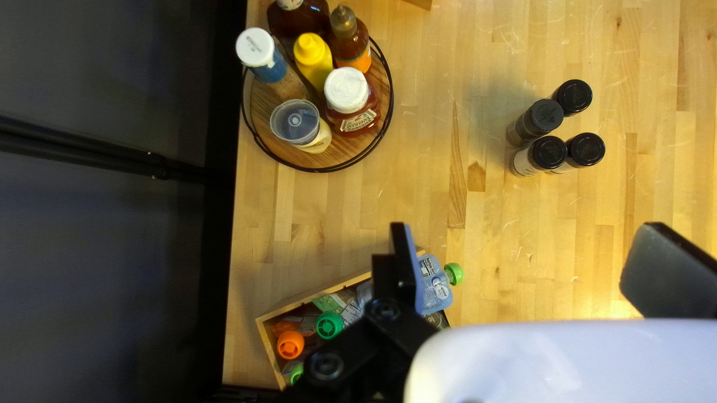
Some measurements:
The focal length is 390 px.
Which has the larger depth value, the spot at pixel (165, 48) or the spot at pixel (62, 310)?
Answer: The spot at pixel (165, 48) is more distant.
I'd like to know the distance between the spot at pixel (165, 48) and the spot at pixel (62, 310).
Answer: It comes to 48.0 cm.
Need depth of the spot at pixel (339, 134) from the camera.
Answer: Estimated at 60.6 cm.
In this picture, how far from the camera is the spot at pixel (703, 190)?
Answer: 59.7 cm.
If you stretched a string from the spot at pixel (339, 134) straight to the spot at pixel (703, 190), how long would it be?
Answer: It comes to 56.3 cm.
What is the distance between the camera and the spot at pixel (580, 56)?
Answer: Estimated at 61.9 cm.
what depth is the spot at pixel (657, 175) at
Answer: Looks like 60.3 cm.
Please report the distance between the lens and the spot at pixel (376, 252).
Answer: Estimated at 63.9 cm.
